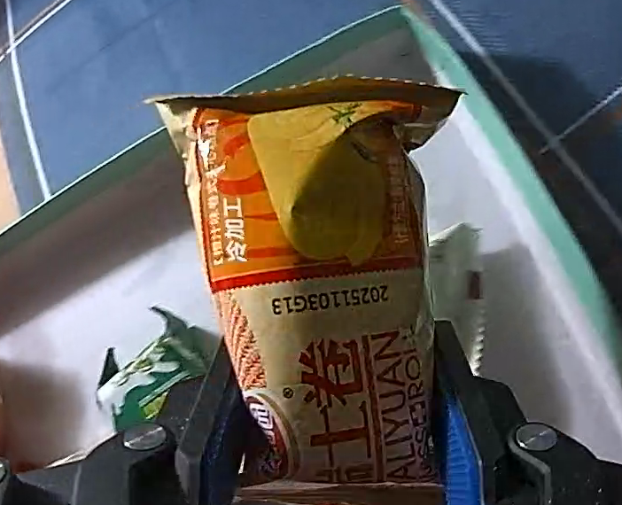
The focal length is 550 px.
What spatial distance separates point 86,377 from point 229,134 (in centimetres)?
16.4

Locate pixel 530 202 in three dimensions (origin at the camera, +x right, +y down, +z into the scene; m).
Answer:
(0.071, -0.015, 0.167)

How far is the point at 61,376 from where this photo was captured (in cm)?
22.4

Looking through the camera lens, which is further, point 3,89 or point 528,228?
point 3,89

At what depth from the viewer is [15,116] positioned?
0.267 m

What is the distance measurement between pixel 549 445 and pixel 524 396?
10.2 centimetres

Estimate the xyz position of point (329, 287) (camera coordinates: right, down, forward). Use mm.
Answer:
(3, 6, 95)

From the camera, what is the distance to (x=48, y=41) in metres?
0.273

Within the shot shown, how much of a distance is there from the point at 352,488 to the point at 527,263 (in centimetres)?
11.5

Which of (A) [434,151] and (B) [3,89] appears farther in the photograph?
(B) [3,89]

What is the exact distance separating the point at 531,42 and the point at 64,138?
22.5cm

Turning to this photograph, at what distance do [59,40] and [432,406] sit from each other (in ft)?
0.920

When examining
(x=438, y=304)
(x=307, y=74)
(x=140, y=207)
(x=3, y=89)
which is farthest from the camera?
(x=3, y=89)

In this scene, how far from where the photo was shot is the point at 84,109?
25.2cm

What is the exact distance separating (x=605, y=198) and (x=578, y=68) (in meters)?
0.055

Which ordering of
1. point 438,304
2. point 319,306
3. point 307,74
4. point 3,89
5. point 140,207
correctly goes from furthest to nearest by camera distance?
point 3,89
point 140,207
point 307,74
point 438,304
point 319,306

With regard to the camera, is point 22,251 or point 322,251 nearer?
point 322,251

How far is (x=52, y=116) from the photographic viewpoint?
10.17 inches

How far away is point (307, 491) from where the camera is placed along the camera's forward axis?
3.91 inches

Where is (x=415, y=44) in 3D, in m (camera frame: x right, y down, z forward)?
(0.040, -0.079, 0.195)

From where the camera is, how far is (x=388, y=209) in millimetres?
100

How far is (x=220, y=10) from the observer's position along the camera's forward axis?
0.242 metres

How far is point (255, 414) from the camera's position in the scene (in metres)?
0.097
